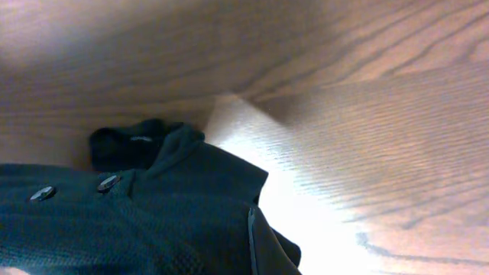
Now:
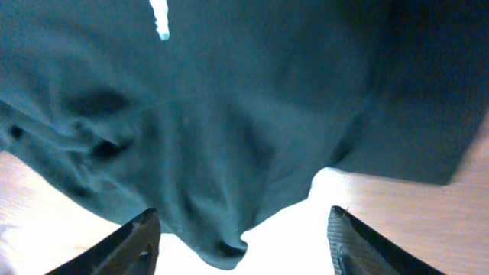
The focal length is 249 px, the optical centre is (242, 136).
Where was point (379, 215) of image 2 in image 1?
[263, 144]
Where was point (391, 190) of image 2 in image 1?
[264, 126]
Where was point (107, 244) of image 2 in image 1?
on the gripper
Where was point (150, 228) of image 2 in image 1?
on the gripper
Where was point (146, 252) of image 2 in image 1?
on the gripper
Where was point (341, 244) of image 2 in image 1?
on the gripper
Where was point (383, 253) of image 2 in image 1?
on the gripper
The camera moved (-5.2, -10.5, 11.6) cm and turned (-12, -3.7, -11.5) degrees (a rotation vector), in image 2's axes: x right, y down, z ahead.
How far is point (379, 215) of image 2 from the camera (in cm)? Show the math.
In image 1: (263, 144)
Lens distortion: small
Corrected for the turn = (263, 144) rotated by (12, 3.7, 11.5) degrees = (283, 97)
Parallax in y = 97 - 215 = -118 px
Pixels from centre = 97 - 136 = -39 px
Depth = (focal length · move down - pixels from centre · move ahead) / parallax = (249 · (-10.5) - (-39) · 11.6) / (-118) = (-2614.5 - (-452.4)) / (-118) = -2162.1 / (-118) = 18.3 cm
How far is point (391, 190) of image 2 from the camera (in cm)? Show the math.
In image 1: (264, 126)
Lens distortion: small
Corrected for the turn = (264, 126) rotated by (12, 3.7, 11.5) degrees = (288, 79)
Parallax in y = 79 - 190 = -111 px
Pixels from centre = 79 - 136 = -57 px
Depth = (focal length · move down - pixels from centre · move ahead) / parallax = (249 · (-10.5) - (-57) · 11.6) / (-111) = (-2614.5 - (-661.2)) / (-111) = -1953.3 / (-111) = 17.6 cm
